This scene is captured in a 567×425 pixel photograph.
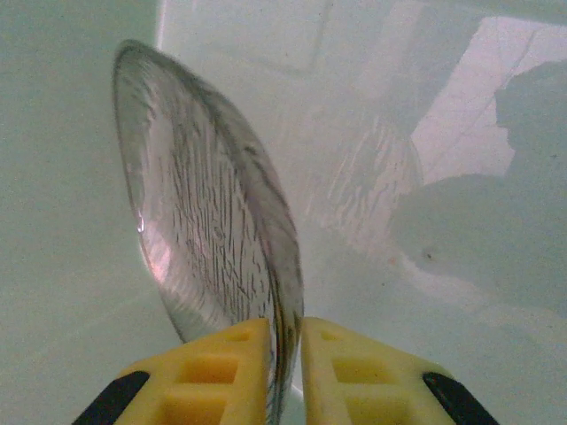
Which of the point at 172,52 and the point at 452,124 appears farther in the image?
the point at 172,52

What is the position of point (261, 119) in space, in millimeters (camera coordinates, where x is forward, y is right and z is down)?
(144, -8, -38)

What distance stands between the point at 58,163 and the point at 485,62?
0.18m

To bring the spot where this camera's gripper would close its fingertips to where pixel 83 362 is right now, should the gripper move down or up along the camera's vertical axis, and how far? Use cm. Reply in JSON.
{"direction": "down", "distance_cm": 3.7}

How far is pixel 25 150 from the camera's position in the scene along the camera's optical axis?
15.2 centimetres

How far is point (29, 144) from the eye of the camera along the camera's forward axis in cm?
15.2

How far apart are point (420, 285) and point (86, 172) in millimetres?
165

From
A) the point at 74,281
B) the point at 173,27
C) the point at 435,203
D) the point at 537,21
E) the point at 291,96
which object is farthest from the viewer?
the point at 74,281

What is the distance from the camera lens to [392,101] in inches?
4.48

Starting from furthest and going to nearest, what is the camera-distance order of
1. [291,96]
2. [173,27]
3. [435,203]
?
[173,27] > [291,96] > [435,203]

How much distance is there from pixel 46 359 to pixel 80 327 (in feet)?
0.07

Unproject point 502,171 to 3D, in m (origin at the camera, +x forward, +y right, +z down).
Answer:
(0.101, 0.065, -0.012)

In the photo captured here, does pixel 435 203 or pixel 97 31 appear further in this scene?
pixel 97 31

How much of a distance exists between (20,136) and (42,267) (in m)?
0.07

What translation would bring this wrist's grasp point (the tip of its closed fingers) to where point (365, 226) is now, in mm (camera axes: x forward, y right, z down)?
(36, 30, -29)

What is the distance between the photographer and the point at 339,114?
125mm

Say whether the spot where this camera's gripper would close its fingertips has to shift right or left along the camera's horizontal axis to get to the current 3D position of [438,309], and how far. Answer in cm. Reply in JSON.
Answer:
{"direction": "right", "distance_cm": 5.4}

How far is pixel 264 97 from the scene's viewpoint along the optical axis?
0.462ft

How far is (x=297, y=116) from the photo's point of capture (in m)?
0.13

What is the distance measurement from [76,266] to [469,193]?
19.1cm

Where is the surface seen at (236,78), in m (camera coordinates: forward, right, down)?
(0.146, -0.019, -0.057)

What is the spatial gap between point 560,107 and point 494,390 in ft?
0.30

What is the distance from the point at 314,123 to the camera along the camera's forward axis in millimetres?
131

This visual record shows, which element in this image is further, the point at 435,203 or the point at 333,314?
the point at 333,314

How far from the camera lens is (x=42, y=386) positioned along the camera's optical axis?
0.15 meters

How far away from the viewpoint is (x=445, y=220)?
0.372ft

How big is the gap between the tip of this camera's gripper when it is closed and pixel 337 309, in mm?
57
